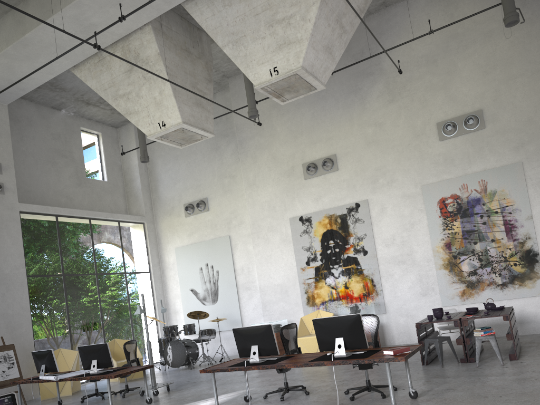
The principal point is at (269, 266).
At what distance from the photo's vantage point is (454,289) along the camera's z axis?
11127mm

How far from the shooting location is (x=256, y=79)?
9410 millimetres

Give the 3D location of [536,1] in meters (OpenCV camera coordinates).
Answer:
(5.88, -5.85, 10.21)

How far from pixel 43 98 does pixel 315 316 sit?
33.9 feet

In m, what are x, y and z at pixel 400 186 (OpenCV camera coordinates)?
(3.31, -2.04, 11.76)

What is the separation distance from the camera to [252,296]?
14.6 metres

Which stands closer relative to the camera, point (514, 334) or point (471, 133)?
point (514, 334)

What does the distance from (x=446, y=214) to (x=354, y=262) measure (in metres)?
2.60

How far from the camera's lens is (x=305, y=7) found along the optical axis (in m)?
8.56

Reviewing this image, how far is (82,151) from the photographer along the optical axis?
15.3 m

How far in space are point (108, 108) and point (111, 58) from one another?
479 cm

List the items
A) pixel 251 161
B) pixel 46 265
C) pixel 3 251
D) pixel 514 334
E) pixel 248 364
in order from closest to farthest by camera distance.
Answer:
pixel 248 364, pixel 514 334, pixel 3 251, pixel 251 161, pixel 46 265

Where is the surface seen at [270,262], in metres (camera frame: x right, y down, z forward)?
(0.02, -0.12, 13.70)

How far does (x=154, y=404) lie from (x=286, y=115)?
8775 millimetres

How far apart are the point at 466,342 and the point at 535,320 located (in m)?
3.19

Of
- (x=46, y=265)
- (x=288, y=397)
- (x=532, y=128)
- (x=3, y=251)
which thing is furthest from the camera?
(x=46, y=265)

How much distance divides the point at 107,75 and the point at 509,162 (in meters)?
9.48

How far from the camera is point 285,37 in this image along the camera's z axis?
350 inches

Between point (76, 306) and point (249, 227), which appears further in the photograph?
point (76, 306)

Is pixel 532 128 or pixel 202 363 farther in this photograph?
pixel 202 363

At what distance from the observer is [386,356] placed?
227 inches

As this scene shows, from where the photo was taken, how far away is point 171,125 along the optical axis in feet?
34.5

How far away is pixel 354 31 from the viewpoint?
32.0 ft
